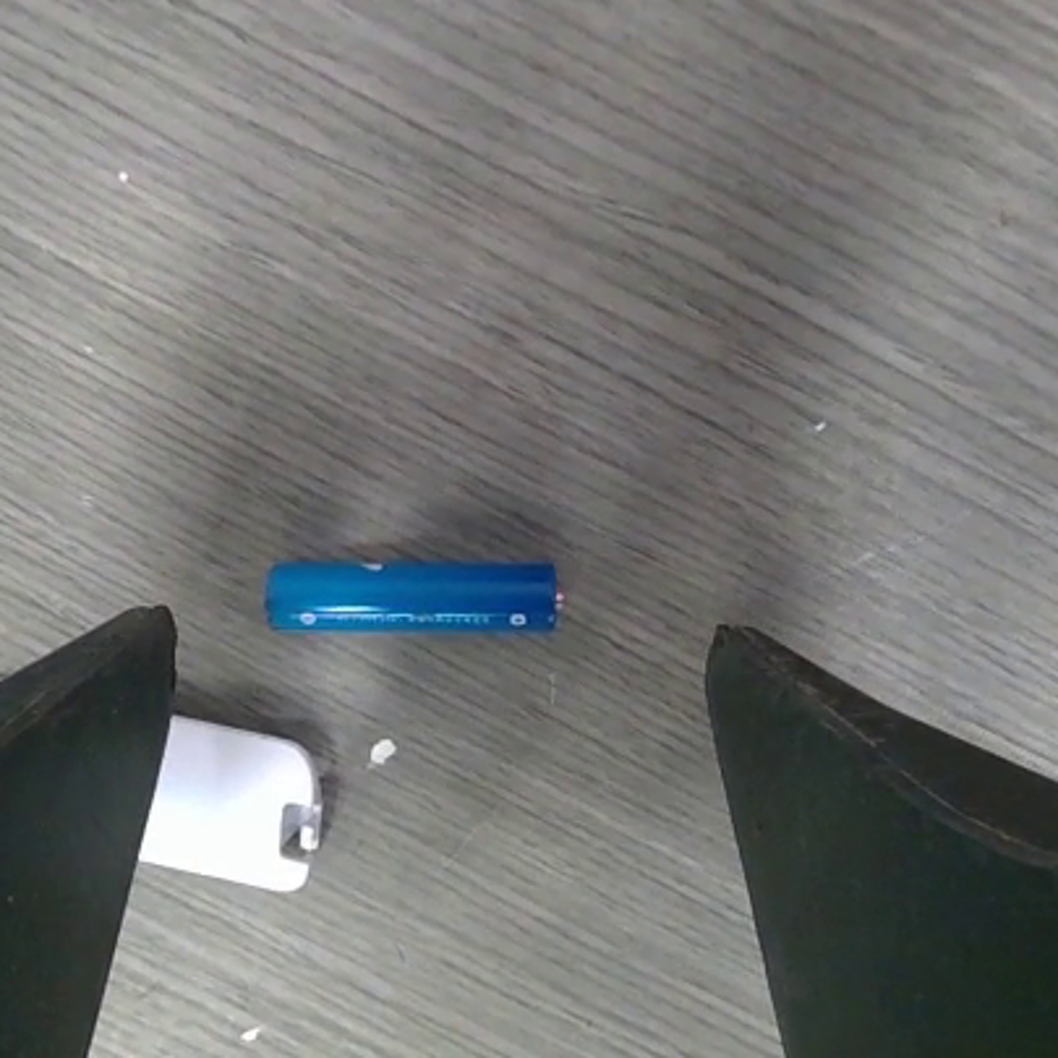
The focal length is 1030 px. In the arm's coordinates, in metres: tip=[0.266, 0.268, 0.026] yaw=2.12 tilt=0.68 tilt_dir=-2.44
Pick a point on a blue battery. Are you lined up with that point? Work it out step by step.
Blue battery: pixel (309, 596)
Spot straight below the gripper: (436, 642)
Error right in the image ≈ -0.019 m
Error up in the image ≈ 0.006 m
Image right, in the arm's axes = (cos(yaw), sin(yaw)) = (cos(2.12), sin(2.12)) = (-0.522, 0.853)
Image up, in the arm's axes = (-sin(yaw), cos(yaw)) = (-0.853, -0.522)
Move = error right * image right + error up * image up = -0.019 * (-0.522, 0.853) + 0.006 * (-0.853, -0.522) = (0.005, -0.019) m
New position = tip + move = (0.266, 0.268) + (0.005, -0.019) = (0.271, 0.249) m
Distance to move = sqrt(0.005^2 + (-0.019)^2) = 0.01965 m
Lined up (within 0.02 m)? 0.01965 < 0.02, so yes
